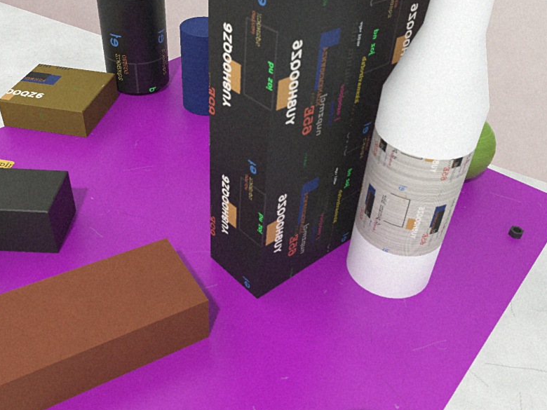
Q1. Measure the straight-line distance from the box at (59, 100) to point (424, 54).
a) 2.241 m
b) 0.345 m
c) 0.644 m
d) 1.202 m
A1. b) 0.345 m

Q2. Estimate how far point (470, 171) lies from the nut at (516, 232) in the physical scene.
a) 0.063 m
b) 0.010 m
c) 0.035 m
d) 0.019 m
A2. a) 0.063 m

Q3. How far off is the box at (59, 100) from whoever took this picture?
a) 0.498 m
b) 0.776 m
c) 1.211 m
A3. a) 0.498 m

